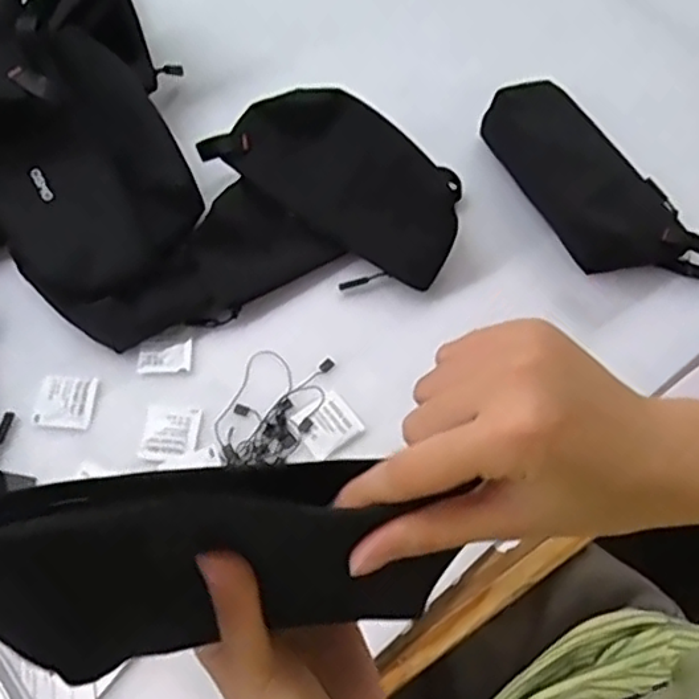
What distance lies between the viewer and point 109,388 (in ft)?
1.79

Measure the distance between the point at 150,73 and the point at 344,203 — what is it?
0.687 feet

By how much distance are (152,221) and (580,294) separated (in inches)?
12.89

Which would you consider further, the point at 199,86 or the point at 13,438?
the point at 199,86

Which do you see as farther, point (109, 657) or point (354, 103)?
point (354, 103)

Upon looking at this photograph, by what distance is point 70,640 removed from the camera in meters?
0.26

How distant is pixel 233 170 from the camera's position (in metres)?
0.59

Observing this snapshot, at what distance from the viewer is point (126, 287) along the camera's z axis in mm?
546

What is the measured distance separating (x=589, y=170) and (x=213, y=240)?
0.29 meters

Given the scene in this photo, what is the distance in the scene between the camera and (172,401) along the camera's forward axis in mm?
537

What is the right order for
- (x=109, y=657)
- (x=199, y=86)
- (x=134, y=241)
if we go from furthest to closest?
(x=199, y=86)
(x=134, y=241)
(x=109, y=657)

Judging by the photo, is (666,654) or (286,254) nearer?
(666,654)

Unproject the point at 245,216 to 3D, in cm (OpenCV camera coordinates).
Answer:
(-8.1, -10.4, 57.9)

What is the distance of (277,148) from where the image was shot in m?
0.58

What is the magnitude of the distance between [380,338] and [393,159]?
0.14 m

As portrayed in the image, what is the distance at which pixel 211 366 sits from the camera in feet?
1.81

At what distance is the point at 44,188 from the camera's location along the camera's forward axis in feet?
1.81

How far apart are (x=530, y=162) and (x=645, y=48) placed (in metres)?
0.24

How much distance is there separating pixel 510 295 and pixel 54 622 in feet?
1.30

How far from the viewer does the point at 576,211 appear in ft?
1.86

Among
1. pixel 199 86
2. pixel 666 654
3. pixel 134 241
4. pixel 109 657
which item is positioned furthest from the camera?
pixel 199 86

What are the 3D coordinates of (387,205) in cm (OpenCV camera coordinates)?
(2.9, -10.9, 56.4)

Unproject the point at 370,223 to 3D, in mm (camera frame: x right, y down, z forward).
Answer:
(16, -97, 567)
